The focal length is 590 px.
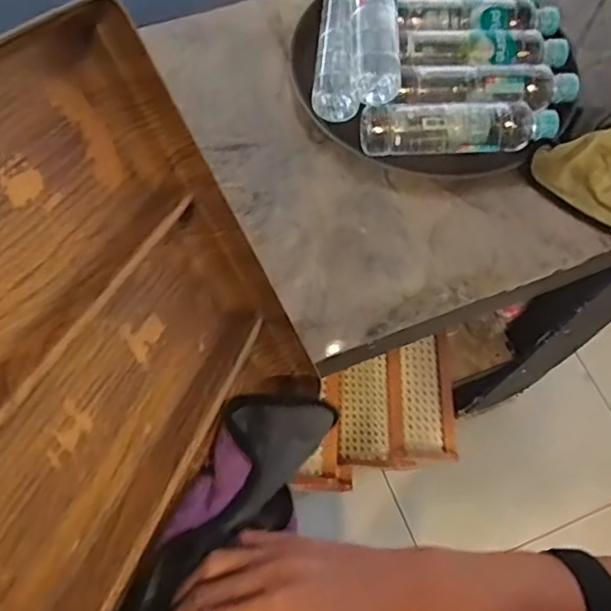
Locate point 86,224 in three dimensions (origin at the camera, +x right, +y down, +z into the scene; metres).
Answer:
(-0.129, -0.048, 0.348)

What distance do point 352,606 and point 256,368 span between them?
0.205m

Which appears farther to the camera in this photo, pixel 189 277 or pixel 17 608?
pixel 189 277

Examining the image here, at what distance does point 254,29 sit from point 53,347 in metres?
0.629

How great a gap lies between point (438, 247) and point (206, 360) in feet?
1.054

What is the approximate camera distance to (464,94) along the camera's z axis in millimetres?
726

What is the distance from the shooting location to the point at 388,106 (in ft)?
2.156

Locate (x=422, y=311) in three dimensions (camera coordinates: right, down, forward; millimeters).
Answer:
(119, 6, 611)

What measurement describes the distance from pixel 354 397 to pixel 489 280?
17.10 inches

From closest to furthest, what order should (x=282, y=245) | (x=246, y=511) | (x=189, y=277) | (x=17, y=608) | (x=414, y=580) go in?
1. (x=17, y=608)
2. (x=414, y=580)
3. (x=246, y=511)
4. (x=189, y=277)
5. (x=282, y=245)

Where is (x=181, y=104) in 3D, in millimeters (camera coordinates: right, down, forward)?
(-147, -238, 699)

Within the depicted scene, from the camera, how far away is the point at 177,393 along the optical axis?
0.405m

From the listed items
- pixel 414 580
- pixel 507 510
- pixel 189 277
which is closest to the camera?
pixel 414 580

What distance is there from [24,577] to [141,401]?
0.115m

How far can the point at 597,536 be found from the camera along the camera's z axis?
136.9cm

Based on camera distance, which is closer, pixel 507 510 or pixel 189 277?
pixel 189 277

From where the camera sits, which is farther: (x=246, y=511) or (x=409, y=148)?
(x=409, y=148)

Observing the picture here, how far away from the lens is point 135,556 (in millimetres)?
313

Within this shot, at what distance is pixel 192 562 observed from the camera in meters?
0.364

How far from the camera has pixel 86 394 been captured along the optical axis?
0.335 meters

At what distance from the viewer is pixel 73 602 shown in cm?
29.2

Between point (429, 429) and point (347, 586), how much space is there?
1.847 feet

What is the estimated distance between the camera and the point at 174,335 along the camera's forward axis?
1.336ft
